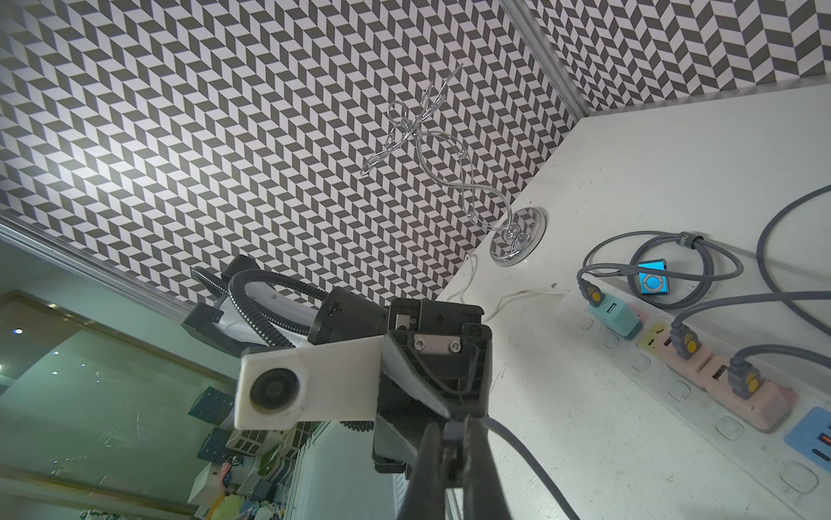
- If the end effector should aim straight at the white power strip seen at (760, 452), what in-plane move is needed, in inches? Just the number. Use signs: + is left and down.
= (-10.0, 5.3)
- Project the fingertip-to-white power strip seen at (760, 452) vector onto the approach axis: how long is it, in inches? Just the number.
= 3.4
